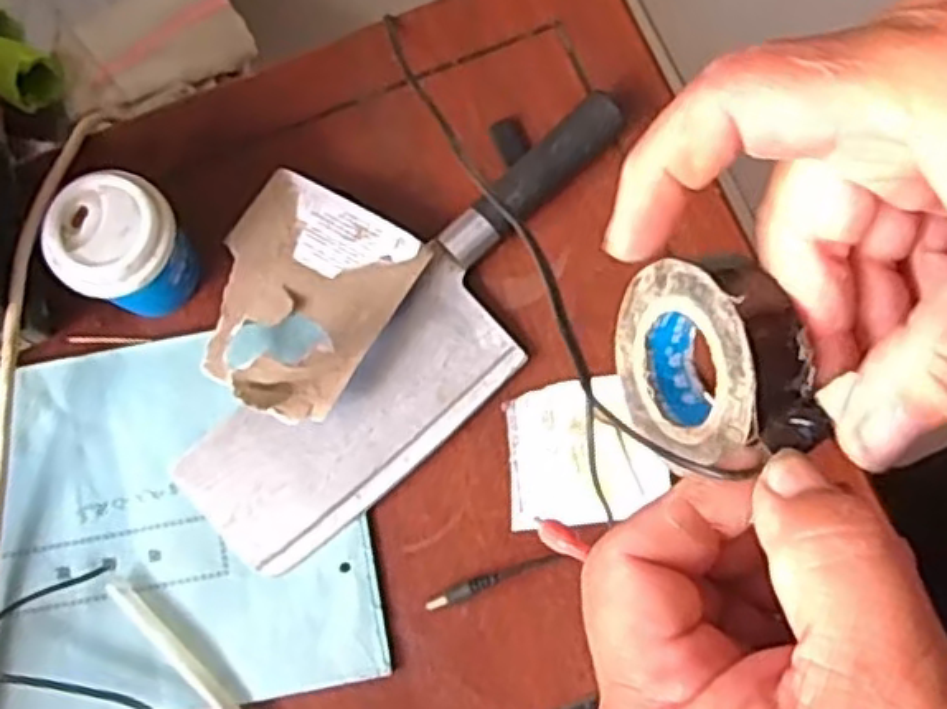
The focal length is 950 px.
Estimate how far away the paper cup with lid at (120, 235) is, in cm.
47.9
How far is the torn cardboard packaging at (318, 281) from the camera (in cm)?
47.8
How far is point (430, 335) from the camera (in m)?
0.486
